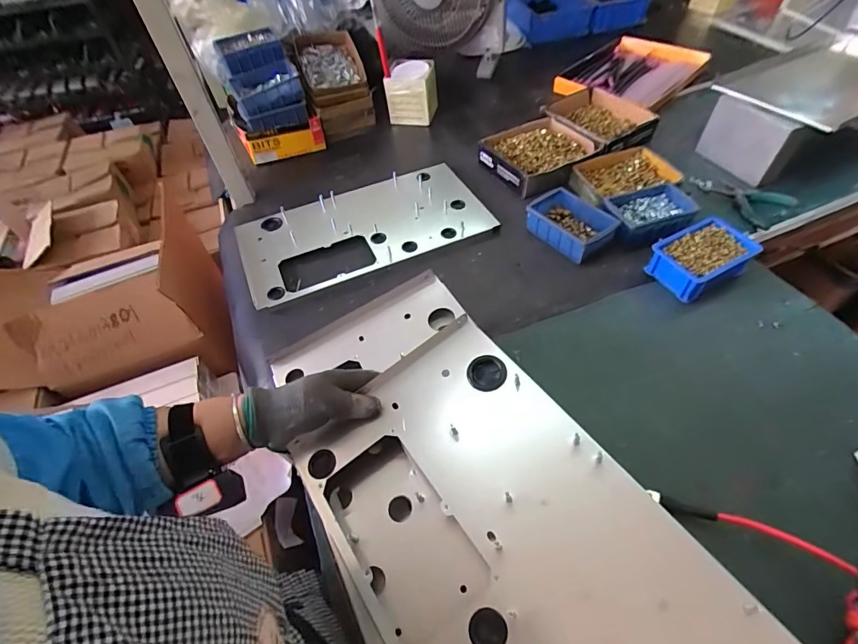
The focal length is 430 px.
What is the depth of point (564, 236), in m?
0.76
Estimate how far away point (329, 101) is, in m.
0.98
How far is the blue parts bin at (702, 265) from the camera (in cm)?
72.1
